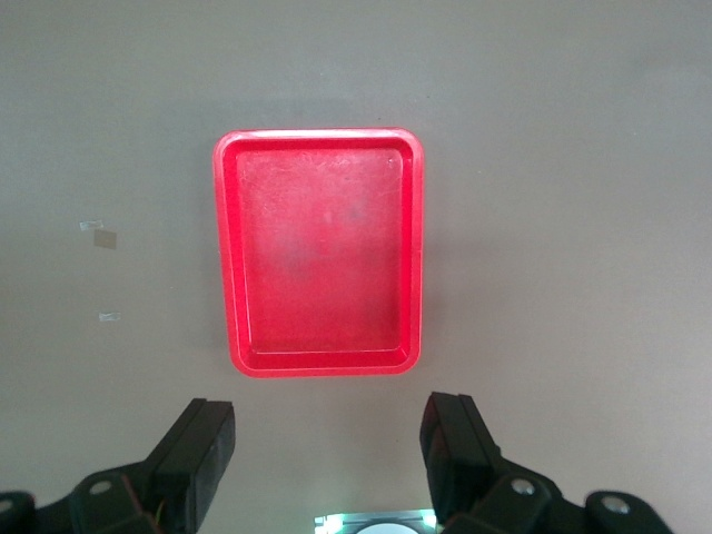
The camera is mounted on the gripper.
What's the 3D distance the point at <398, 106> to the point at <137, 142>? Answer in a sentence.
Answer:
The distance of the point at <398, 106> from the point at <137, 142> is about 344 millimetres.
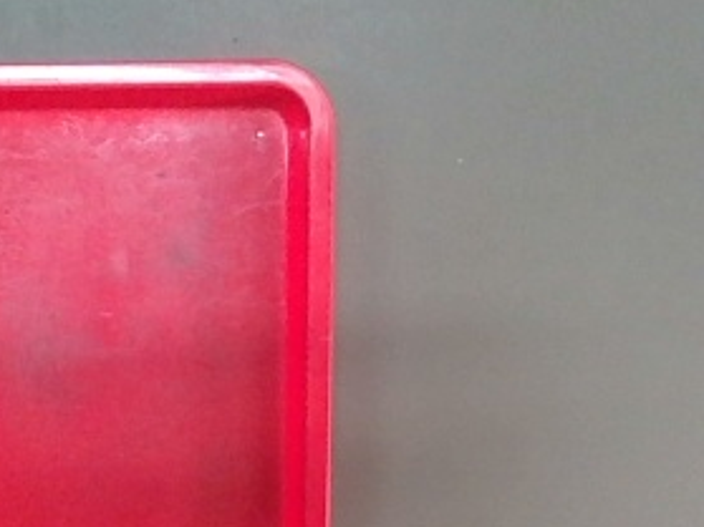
What's the 3D distance the point at <485, 46> to the point at <642, 409>? Answer in a sentence.
Answer:
The distance of the point at <485, 46> from the point at <642, 409> is about 248 millimetres.
